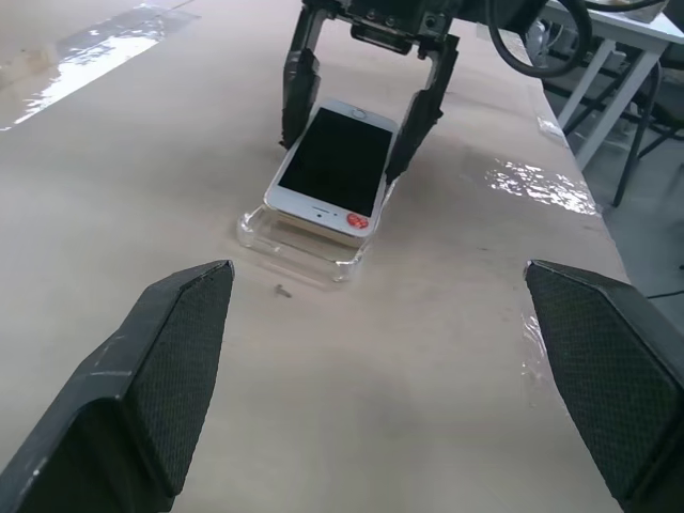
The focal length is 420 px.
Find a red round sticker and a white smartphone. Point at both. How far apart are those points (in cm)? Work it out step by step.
Red round sticker: at (355, 219), depth: about 19.8 cm
White smartphone: at (328, 184), depth: about 21.1 cm
Difference across the image: about 2.3 cm
Depth difference = 21.1 - 19.8 = 1.3 cm
Total distance = sqrt(difference across the image^2 + depth difference^2) = sqrt(2.3^2 + 1.3^2) = 2.6 cm
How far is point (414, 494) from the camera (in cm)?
12.2
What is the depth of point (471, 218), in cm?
24.0
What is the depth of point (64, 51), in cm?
30.1
